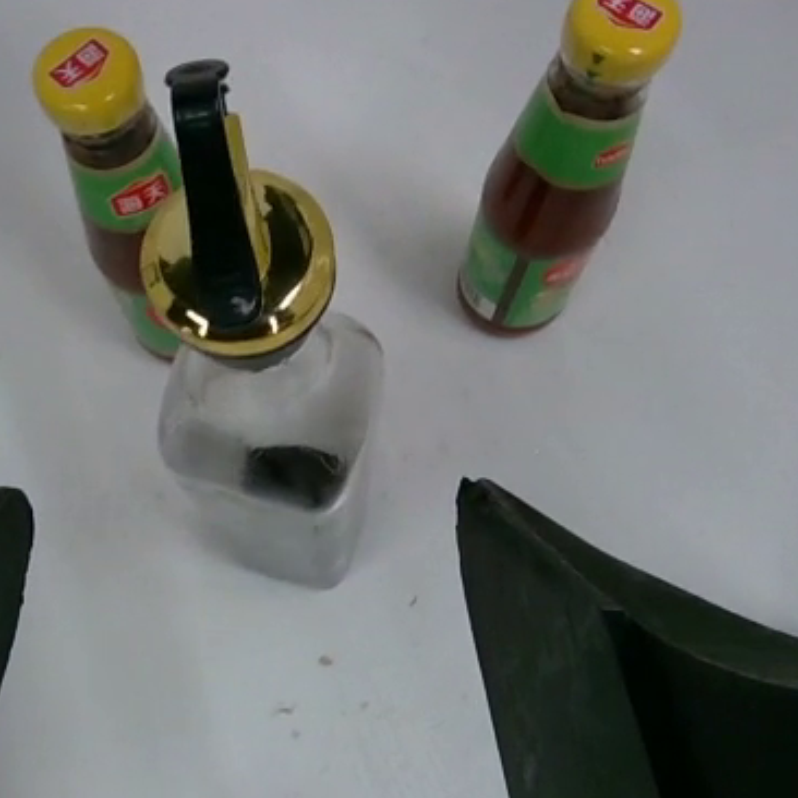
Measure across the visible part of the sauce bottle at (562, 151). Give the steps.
Real span ≈ 4.0 cm
Endpoints: (516, 129), (619, 180)
Apparent span = sqrt((619 - 516)^2 + (180 - 129)^2) = 115 px
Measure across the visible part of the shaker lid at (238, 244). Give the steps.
Real span ≈ 3.9 cm
Endpoints: (238, 118), (238, 358)
Apparent span = 358 - 118 = 240 px
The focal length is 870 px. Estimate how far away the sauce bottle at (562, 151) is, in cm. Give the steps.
Distance from the camera = focal length * real span / apparent span = 870 * 4.0 / 115 = 30.3 cm
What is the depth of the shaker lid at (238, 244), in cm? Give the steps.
Distance from the camera = focal length * real span / apparent span = 870 * 3.9 / 240 = 14.1 cm
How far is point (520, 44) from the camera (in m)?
0.477
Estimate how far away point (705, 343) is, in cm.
41.2
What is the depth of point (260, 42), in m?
0.492
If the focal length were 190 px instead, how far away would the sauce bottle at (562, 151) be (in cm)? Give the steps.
Distance from the camera = focal length * real span / apparent span = 190 * 4.0 / 115 = 6.6 cm
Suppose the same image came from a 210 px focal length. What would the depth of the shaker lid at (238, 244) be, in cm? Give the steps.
Distance from the camera = focal length * real span / apparent span = 210 * 3.9 / 240 = 3.4 cm
